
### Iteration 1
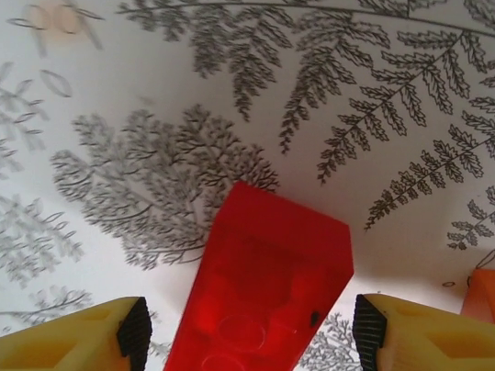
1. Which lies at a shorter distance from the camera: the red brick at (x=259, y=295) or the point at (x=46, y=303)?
The red brick at (x=259, y=295).
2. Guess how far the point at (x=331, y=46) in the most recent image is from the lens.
Roughly 7.9 centimeters.
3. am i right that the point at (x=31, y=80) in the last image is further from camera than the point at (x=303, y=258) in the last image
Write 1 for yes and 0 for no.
1

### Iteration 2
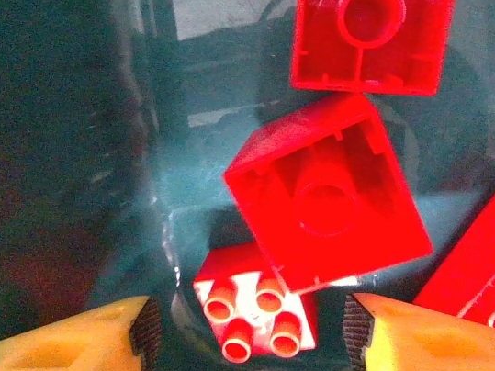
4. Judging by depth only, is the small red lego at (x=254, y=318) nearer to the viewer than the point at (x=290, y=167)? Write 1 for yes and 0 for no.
0
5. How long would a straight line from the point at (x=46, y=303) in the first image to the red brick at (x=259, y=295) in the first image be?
Roughly 9.8 centimeters.

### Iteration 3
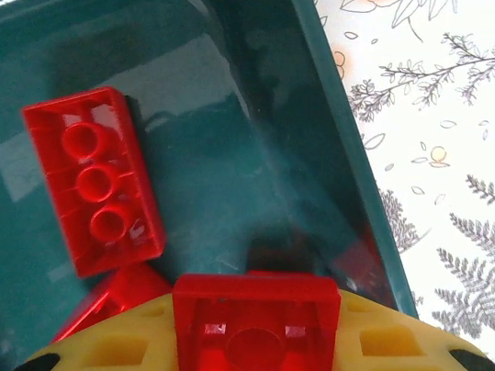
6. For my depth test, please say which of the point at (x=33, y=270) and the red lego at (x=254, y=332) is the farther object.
The point at (x=33, y=270).
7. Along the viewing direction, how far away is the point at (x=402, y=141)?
Roughly 16.4 centimeters.
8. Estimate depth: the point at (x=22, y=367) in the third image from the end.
Roughly 6.4 centimeters.

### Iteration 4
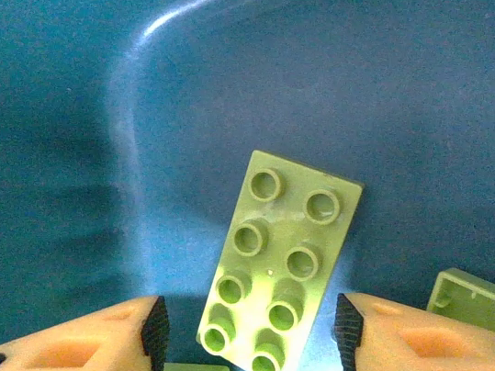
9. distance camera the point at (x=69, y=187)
Roughly 10.8 centimeters.
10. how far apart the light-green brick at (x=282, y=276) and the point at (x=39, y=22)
Roughly 9.4 centimeters.
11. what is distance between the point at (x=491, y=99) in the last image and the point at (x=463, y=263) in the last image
Roughly 4.1 centimeters.
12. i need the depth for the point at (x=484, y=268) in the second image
Roughly 9.8 centimeters.
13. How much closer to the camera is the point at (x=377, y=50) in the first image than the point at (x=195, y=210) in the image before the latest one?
7.8 centimeters.
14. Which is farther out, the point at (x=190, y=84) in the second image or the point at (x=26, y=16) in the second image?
The point at (x=190, y=84) in the second image.
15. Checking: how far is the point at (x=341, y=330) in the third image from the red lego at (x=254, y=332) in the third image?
Roughly 1.8 centimeters.
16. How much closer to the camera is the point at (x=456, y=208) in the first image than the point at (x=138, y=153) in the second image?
2.3 centimeters.
